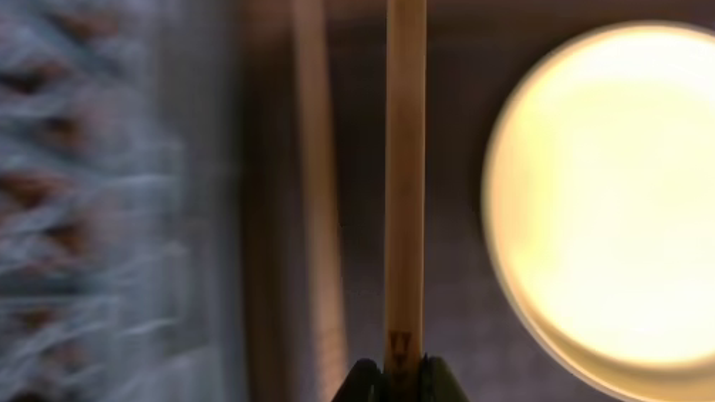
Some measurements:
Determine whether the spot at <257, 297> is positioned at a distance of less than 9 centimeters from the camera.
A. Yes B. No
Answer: B
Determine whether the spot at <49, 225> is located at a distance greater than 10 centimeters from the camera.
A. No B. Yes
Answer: B
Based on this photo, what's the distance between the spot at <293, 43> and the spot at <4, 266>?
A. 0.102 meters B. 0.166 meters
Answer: B
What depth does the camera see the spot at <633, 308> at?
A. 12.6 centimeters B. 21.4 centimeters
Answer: B
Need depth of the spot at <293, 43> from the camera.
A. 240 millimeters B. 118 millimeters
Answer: A
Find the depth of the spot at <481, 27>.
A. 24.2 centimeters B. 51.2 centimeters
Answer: A
